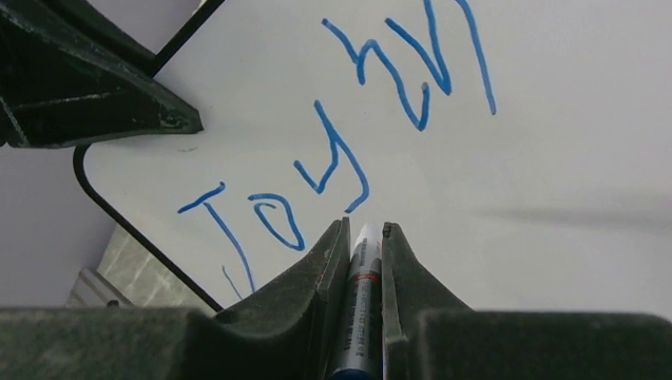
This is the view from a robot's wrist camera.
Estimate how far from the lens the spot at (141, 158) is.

264 mm

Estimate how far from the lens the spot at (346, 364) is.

78 mm

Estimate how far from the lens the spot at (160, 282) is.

645 mm

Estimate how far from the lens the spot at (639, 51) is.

192 mm

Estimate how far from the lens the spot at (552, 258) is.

242 mm

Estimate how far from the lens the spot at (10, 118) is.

228 mm

